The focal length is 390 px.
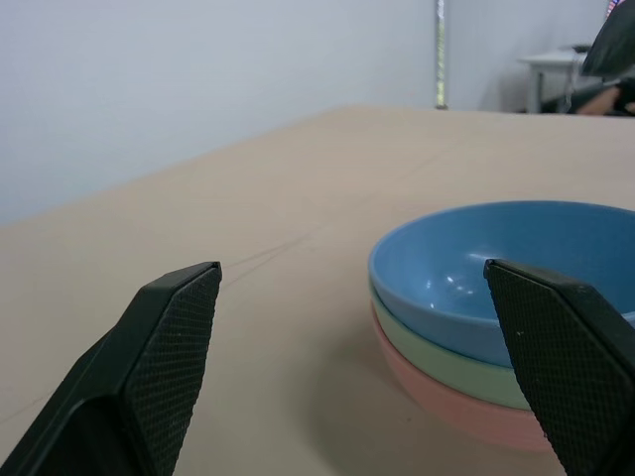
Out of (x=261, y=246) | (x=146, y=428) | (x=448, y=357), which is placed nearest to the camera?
(x=146, y=428)

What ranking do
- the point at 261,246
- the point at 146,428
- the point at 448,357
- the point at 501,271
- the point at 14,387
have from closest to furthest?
the point at 146,428 < the point at 501,271 < the point at 448,357 < the point at 14,387 < the point at 261,246

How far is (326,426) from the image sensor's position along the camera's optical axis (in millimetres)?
204

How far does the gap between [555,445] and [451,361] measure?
0.081 meters

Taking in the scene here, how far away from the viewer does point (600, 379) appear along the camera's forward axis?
0.201 feet

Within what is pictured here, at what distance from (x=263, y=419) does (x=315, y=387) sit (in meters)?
0.034

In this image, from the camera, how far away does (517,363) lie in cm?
8.7

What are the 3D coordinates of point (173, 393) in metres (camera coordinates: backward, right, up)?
(-0.070, -0.026, -0.028)

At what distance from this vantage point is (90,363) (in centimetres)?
6.0

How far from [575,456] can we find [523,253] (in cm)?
19.7

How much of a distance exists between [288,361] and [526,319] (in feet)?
0.615

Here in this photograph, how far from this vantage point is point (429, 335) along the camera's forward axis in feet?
0.526

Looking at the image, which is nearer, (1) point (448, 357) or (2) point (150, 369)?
(2) point (150, 369)

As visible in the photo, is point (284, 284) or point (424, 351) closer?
point (424, 351)

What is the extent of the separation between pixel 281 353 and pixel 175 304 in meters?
0.193

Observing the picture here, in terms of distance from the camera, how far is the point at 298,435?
7.99 inches

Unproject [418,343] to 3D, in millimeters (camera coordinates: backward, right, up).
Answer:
(-166, 43, -44)

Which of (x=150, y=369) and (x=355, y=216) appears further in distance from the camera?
(x=355, y=216)

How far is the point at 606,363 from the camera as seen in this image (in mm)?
60

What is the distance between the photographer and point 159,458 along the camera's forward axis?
6.4 centimetres

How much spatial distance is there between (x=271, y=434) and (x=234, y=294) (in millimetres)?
143

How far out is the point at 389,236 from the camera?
0.229 metres

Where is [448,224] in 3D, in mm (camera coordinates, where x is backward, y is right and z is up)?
(-249, 84, 10)
